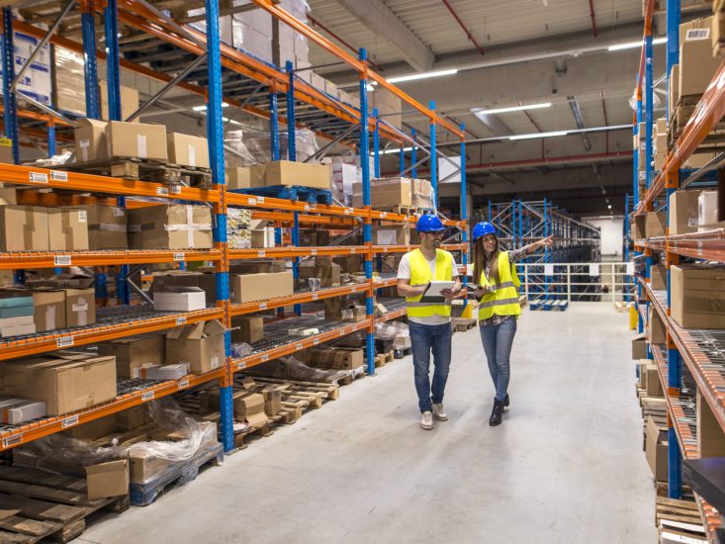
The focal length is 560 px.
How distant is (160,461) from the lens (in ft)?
14.0

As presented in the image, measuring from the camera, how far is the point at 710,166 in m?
3.79

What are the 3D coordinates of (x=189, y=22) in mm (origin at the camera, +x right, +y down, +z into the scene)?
(-1723, -2490, 5627)

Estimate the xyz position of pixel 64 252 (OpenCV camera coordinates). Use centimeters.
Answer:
(-198, -13, 378)

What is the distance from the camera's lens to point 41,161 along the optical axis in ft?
15.1

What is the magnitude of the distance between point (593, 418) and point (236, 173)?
4652 mm

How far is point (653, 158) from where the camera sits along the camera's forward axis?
5.74 m

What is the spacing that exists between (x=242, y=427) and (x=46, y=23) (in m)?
4.75

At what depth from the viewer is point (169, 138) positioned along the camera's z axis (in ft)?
15.2

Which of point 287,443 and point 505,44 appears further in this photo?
point 505,44

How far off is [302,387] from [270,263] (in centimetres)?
157

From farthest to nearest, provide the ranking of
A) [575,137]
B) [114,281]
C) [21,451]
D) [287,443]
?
[575,137] > [114,281] > [287,443] > [21,451]

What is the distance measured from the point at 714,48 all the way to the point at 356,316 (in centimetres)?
638

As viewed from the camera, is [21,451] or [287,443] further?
[287,443]

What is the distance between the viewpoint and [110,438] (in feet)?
15.0

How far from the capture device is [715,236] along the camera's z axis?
6.19 ft

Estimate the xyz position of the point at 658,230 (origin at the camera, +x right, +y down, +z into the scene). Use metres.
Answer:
(2.84, -0.39, 5.28)

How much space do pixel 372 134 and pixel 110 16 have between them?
720 centimetres

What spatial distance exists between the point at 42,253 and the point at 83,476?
5.94 feet

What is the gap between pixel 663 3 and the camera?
33.6 feet

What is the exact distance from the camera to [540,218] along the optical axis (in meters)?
21.2

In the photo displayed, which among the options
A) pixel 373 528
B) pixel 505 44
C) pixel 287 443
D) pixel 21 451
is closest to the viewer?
pixel 373 528

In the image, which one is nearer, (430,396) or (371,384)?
(430,396)
